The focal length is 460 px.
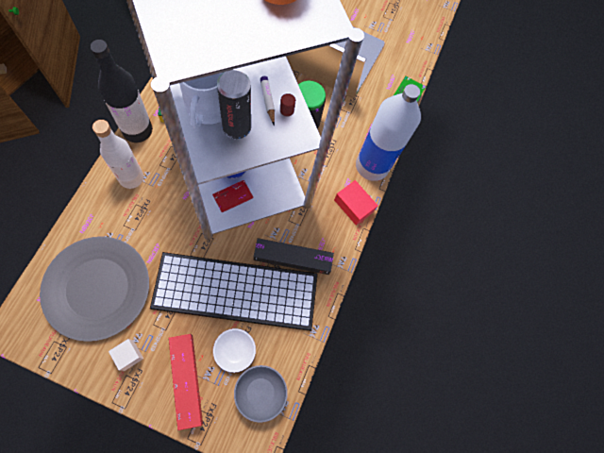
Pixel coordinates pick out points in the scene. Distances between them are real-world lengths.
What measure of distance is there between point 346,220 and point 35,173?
63.96 inches

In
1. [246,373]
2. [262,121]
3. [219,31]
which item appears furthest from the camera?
[246,373]

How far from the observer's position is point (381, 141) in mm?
983

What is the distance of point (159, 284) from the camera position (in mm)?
1000

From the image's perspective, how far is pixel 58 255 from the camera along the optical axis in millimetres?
999

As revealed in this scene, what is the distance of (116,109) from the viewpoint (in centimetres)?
98.9

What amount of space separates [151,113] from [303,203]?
0.455m

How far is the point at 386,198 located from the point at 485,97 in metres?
0.813

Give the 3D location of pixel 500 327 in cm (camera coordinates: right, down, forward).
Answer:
(86.2, 43.6, 200.9)

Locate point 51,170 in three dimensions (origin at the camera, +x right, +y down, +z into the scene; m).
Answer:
(-1.143, -0.256, 2.044)

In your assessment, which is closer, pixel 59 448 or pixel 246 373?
pixel 246 373

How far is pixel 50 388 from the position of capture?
1.752 meters

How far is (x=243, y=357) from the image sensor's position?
0.979 metres

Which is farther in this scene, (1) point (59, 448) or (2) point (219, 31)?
(1) point (59, 448)

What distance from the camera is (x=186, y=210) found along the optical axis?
42.49 inches

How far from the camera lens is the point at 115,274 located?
1.010 m

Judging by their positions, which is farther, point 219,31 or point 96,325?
point 96,325

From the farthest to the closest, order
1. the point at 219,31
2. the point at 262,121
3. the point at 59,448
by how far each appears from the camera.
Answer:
the point at 59,448, the point at 262,121, the point at 219,31

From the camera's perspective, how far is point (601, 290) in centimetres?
211.1

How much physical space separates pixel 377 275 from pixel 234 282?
1.129 metres

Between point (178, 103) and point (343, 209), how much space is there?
1.523ft

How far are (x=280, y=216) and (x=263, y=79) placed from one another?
1.146 feet

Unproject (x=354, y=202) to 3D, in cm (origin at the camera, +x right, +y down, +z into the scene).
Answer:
(12.3, -5.7, 108.1)
